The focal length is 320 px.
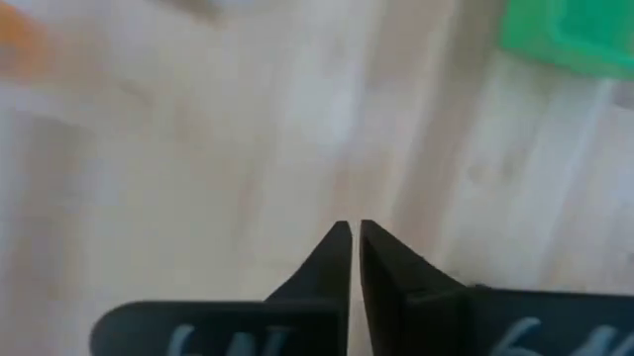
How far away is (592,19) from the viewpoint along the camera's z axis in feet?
0.659

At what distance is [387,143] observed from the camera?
0.646 feet

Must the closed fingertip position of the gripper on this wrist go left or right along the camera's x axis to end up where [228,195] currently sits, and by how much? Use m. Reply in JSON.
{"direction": "left", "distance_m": 0.065}

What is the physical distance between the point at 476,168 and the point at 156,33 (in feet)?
0.674

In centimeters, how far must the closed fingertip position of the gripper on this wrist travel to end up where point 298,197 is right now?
8.9

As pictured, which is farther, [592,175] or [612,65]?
[592,175]

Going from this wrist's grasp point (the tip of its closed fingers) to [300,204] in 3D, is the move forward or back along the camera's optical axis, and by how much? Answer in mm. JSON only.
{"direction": "forward", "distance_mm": 86}

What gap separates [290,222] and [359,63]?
10.2 cm

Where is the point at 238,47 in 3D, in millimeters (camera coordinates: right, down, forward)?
(-45, -72, 173)

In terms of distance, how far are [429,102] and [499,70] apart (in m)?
0.050

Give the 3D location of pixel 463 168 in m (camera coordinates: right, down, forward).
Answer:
(0.092, -0.008, 0.208)

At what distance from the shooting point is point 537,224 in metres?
0.226

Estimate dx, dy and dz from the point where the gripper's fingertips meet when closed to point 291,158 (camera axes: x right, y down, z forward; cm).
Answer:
(-2.8, -3.2, 8.0)

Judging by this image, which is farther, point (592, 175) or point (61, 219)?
point (592, 175)

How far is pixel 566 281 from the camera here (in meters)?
0.240

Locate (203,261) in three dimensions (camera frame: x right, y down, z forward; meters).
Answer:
(-0.071, 0.048, 0.192)

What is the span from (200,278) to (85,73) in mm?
128

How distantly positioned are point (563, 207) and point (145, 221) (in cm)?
27.7

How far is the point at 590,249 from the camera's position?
23.7 centimetres

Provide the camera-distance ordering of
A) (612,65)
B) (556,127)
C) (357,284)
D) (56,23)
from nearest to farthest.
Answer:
(357,284) → (56,23) → (612,65) → (556,127)

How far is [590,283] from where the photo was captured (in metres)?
0.243

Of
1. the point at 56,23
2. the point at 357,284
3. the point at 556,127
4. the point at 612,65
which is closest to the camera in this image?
the point at 357,284

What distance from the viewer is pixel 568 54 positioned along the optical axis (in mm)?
182

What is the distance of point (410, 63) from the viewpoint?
189mm

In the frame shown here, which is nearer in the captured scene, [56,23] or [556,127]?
[56,23]

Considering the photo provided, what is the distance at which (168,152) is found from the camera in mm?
177

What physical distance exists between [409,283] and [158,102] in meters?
0.163
